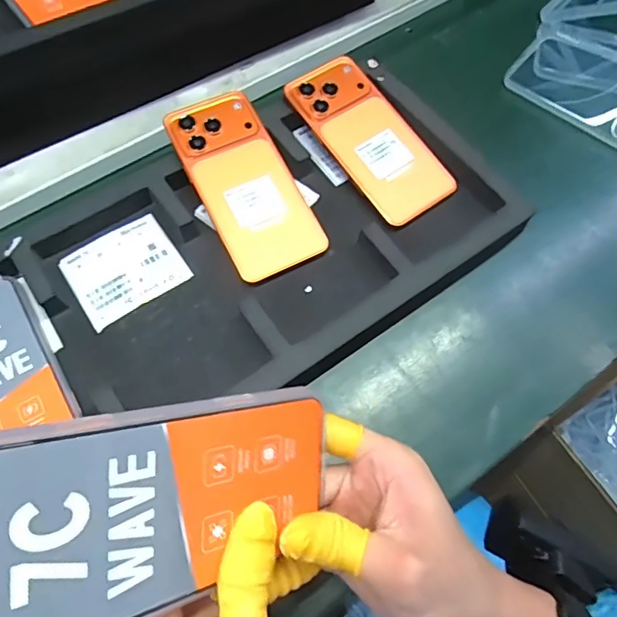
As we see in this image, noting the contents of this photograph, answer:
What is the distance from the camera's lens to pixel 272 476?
21.9 cm

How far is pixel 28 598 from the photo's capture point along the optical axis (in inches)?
6.17

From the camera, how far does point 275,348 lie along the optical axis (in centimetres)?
34.7

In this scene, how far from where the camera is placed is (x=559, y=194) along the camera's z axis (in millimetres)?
465

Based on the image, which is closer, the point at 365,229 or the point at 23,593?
the point at 23,593

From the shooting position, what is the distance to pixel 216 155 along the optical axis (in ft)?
1.325

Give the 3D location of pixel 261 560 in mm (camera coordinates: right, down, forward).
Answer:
(-19, 103, 199)

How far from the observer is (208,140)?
40.5cm

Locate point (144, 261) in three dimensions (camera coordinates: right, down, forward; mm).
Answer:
(-131, -38, 391)

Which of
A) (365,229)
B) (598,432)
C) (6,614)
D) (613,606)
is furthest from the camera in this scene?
(598,432)

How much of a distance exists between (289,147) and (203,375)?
21.2 centimetres

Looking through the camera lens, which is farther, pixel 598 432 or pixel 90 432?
pixel 598 432

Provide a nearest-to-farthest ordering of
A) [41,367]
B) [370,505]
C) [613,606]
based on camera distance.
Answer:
[370,505] → [613,606] → [41,367]

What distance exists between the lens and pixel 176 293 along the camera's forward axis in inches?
15.04

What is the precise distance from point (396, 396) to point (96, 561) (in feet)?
0.790

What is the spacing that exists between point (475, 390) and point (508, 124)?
0.922ft

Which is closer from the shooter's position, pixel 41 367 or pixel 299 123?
pixel 41 367

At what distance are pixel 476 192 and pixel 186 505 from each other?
0.341 metres

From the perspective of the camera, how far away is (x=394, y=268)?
0.374 meters

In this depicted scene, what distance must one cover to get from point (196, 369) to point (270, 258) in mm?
103

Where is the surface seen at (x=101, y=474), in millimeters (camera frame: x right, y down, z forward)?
(-72, 58, 170)

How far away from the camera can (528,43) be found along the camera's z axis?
0.508 m
